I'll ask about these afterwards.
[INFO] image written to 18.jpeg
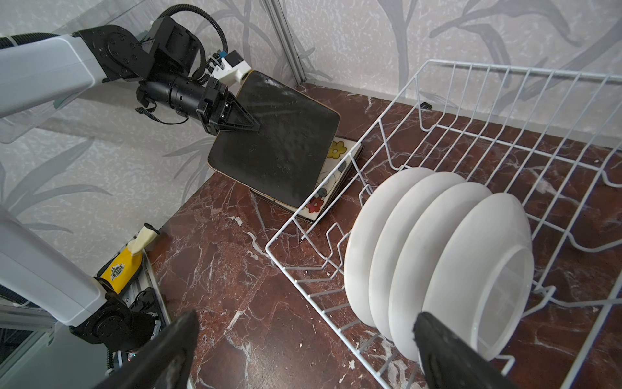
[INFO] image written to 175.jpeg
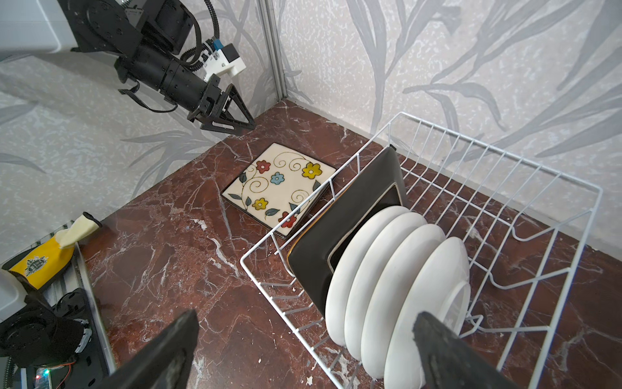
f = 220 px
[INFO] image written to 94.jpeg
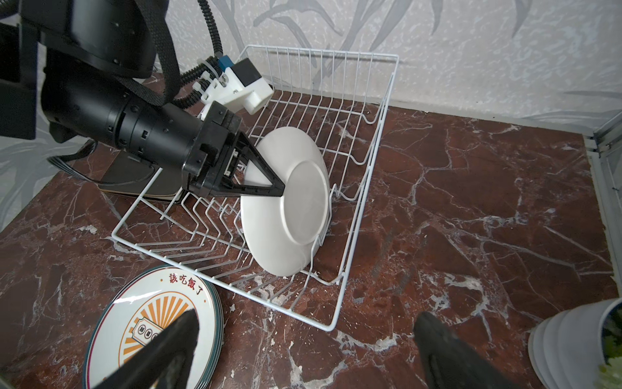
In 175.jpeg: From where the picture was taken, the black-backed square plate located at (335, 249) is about 0.245 meters away.
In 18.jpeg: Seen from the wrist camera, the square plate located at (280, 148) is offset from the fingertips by 0.041 meters to the left.
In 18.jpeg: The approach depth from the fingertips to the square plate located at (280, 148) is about 0.361 meters.
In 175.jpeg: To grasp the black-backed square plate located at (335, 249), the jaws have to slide right.
